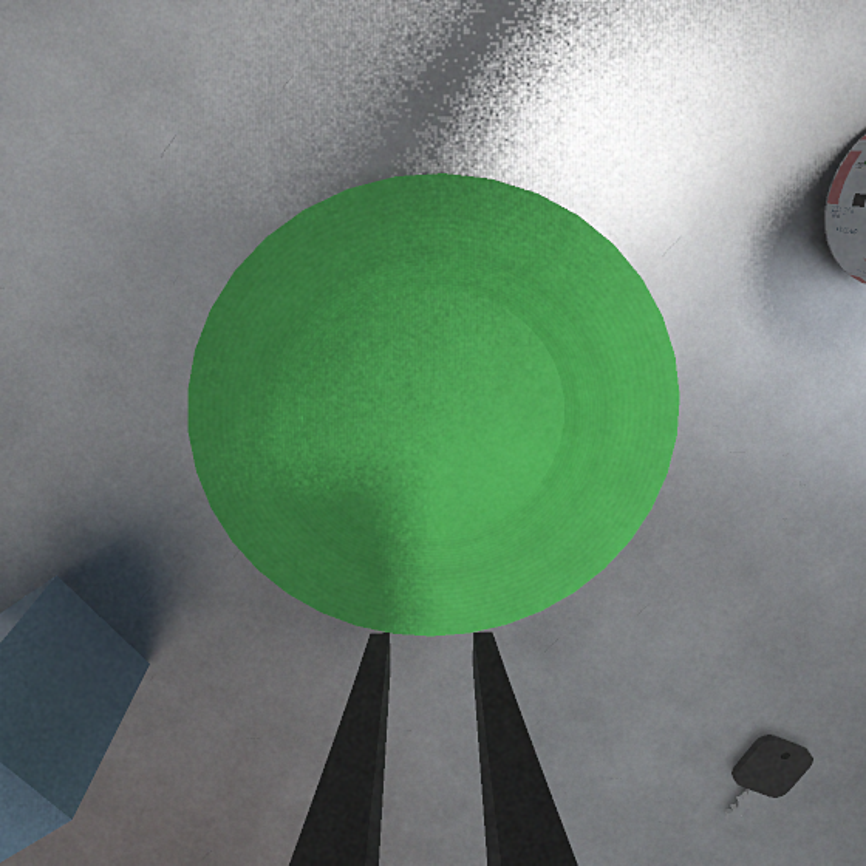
Input: Can you tell me the distance from the gripper's fingers to the key located at (767,770)? No need to be exact.
Output: 24 centimetres
Input: What's the range from the camera to the plate located at (433,404)? No need to be exact.
Output: 23 centimetres
Input: For the fingertips to meet point (187,105), what sideways, vertical and forward/back shift is required? No need to be exact.
Output: left 7 centimetres, up 10 centimetres, forward 11 centimetres
Input: Lateral offset, tool tip to point (289,770)? No need to be exact.
Output: left 6 centimetres
Input: To grab point (761,147), do I steer left or right?
Output: right
Input: Tell me the along-axis distance from the gripper's tips to point (289,770). No need to be exact.
Output: 11 centimetres
Input: To aim at the plate located at (433,404), where should the TCP go, across and up or down? No need to be exact.
Output: right 0 centimetres, up 1 centimetre
